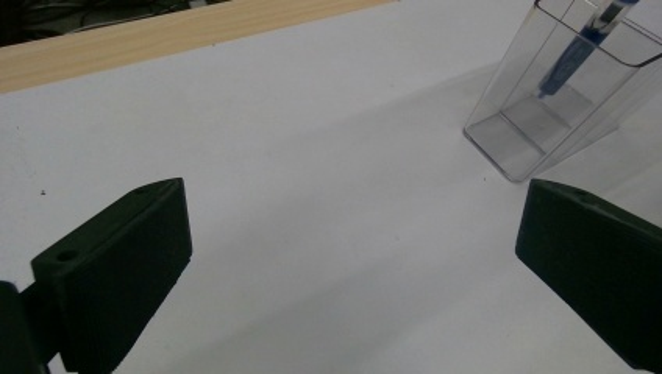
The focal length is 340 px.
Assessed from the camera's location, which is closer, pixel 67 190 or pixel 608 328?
pixel 608 328

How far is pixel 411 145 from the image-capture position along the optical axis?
10.07 inches

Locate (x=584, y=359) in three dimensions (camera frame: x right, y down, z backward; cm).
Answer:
(13.7, 9.3, -18.2)

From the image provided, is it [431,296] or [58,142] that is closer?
[431,296]

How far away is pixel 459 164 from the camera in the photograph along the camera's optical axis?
24.9 centimetres

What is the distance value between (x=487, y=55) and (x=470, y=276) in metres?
0.22

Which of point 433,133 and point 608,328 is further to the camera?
point 433,133

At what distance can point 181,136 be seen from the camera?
0.816 feet

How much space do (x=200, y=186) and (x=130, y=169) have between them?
0.05 m

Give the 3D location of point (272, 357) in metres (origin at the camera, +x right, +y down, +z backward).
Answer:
(-0.031, 0.089, -0.175)

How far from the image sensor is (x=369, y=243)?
211 millimetres

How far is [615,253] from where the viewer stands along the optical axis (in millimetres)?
68

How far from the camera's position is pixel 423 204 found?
0.23m

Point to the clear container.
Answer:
(547, 117)

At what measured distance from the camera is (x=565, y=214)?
79 millimetres

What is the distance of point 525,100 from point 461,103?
78 mm

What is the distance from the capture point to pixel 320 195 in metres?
0.23

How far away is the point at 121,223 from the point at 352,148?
19.3cm
